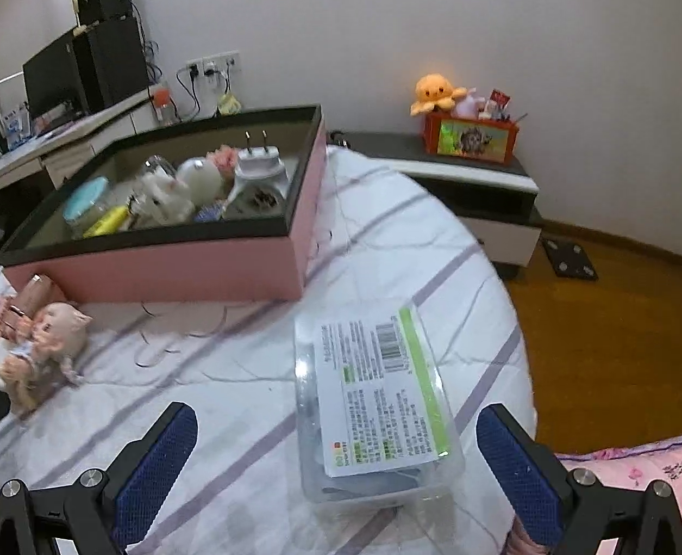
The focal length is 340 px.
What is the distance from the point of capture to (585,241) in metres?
1.460

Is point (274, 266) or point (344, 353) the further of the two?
point (274, 266)

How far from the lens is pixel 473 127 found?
103.4 cm

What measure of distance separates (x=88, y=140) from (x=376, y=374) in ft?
4.053

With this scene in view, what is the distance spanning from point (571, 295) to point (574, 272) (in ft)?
0.473

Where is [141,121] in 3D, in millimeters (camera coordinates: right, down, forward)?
(-800, -663, 1086)

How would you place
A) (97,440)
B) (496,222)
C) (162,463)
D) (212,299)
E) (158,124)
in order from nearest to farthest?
(162,463), (97,440), (212,299), (496,222), (158,124)

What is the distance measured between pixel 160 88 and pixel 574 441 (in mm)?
2033

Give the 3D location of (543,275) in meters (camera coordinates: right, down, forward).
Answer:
(0.872, -0.031, 1.262)

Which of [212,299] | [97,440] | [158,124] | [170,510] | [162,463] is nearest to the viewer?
[162,463]

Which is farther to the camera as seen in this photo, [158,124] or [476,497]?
[158,124]

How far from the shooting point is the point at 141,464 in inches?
2.53

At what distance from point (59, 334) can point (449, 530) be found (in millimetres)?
244

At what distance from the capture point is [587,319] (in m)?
1.081

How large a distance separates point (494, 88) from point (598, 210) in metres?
0.855

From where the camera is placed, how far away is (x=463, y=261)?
0.737ft

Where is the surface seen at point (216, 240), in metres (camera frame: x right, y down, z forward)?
(-0.068, -0.021, 0.175)

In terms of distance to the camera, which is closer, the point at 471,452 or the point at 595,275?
the point at 471,452

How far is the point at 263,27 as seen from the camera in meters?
1.030

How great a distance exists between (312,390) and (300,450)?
0.030m

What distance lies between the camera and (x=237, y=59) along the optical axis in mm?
1125

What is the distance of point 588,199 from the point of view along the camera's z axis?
132.3 centimetres

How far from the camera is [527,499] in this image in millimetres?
64
